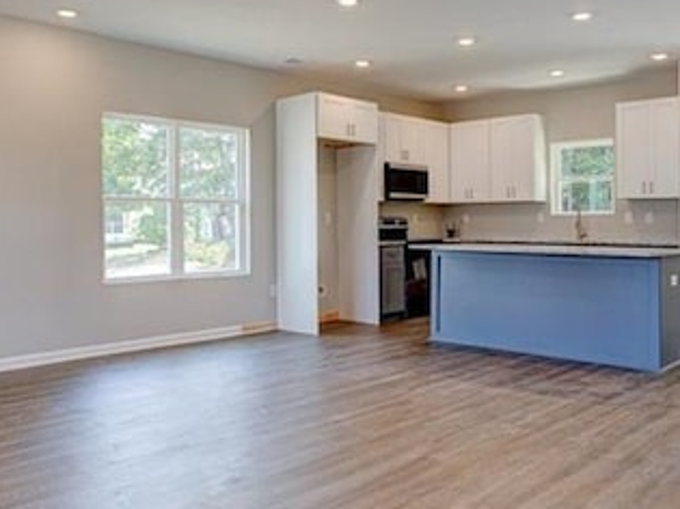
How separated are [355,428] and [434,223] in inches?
231

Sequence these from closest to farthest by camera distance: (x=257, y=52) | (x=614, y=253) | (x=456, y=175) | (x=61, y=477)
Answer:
(x=61, y=477) → (x=614, y=253) → (x=257, y=52) → (x=456, y=175)

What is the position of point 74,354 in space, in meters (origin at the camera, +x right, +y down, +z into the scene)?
(-2.24, 0.84, 6.04)

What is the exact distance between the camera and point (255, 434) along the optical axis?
12.9ft

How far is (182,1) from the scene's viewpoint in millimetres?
5040

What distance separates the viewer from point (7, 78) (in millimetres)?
5510

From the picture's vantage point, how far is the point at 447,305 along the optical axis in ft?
21.8

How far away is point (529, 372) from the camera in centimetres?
546

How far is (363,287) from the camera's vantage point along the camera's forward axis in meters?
8.09

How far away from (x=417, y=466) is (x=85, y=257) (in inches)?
150

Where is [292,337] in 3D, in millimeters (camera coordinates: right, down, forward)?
(-470, 812, 7083)

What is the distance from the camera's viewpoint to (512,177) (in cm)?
877

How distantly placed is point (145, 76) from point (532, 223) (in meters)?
5.07

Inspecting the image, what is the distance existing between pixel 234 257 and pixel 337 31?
2.60 m

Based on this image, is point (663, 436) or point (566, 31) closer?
point (663, 436)

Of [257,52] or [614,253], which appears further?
[257,52]

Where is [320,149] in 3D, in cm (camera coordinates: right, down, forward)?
(-22, -120, 800)

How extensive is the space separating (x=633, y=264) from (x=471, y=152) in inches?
159

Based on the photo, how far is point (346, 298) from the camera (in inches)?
326

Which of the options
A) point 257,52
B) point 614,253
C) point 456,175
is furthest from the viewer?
point 456,175

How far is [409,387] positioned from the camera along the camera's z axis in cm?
502

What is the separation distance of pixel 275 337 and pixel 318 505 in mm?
4144

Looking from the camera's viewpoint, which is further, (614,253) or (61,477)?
(614,253)
